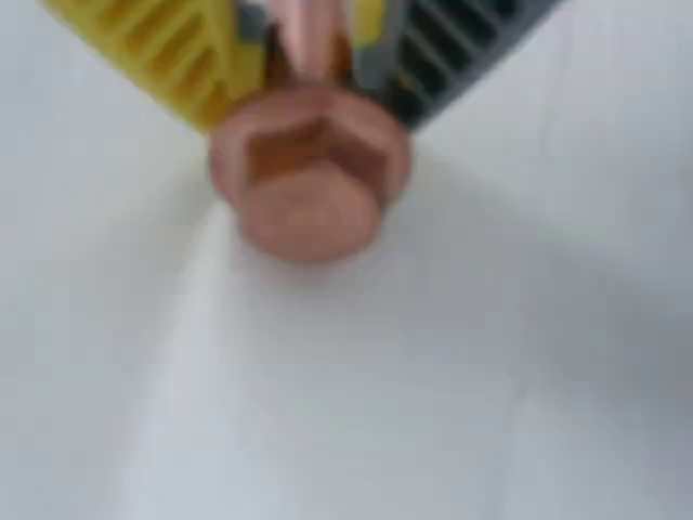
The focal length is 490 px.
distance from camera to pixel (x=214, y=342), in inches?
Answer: Maybe 4.5 inches.
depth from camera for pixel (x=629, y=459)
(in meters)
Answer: That's 0.116 meters.
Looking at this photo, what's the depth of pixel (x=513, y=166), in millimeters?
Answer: Maybe 90 millimeters.
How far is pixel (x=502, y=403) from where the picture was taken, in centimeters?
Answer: 11.3 centimeters, roughly.
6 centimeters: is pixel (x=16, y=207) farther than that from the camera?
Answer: Yes
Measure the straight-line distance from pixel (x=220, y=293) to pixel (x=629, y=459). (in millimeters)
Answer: It comes to 103 millimeters.
